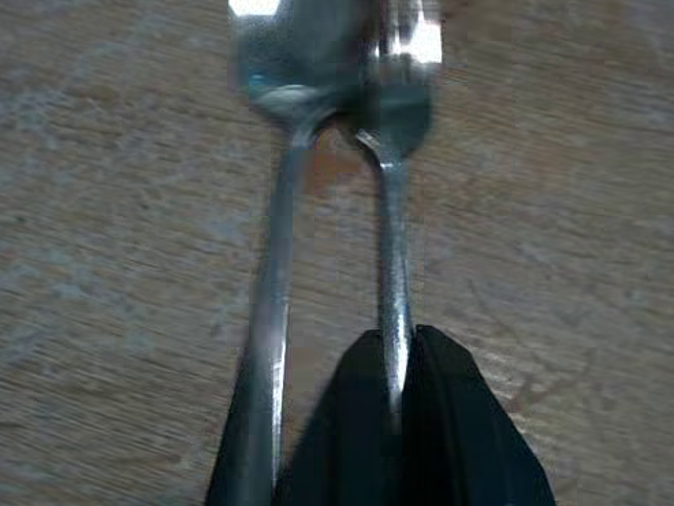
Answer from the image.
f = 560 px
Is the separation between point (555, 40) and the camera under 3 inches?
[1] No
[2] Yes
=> 1
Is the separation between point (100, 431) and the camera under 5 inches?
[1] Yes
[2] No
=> 1
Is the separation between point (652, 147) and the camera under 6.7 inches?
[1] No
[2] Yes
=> 2
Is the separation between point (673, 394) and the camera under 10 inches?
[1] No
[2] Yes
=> 2
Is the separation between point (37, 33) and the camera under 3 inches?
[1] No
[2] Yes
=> 1
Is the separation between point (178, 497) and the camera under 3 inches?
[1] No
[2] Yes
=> 1
